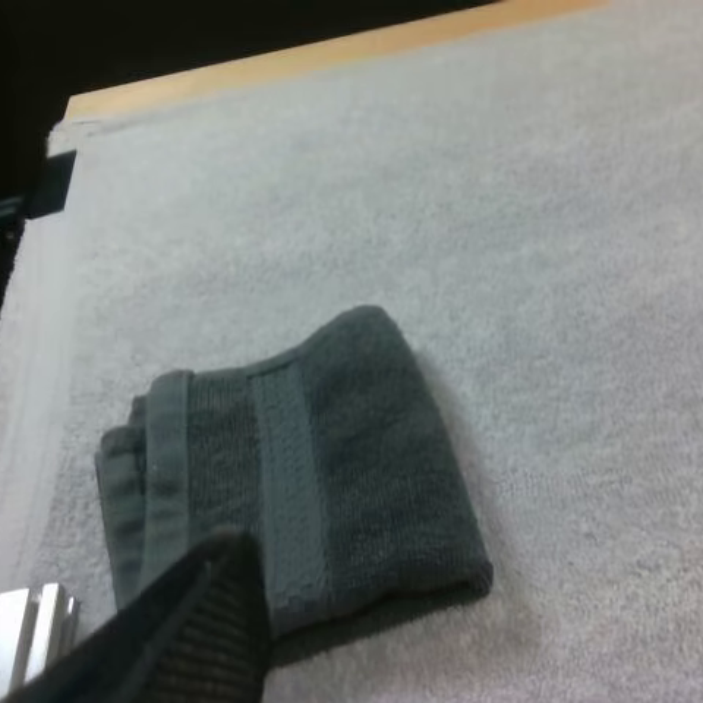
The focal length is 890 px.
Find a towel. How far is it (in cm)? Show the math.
Location: (312, 447)
Edges: (109, 558), (449, 442)
Size in pixels = √((449 − 109)² + (558 − 442)²) = 359 px
True size ≈ 13.8 cm
Distance from the camera = focal length × true size ÷ size in pixels = 890 × 13.8 ÷ 359 = 34.2 cm
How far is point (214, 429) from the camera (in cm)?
36.4
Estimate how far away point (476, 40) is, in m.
0.546
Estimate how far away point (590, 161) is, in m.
0.458
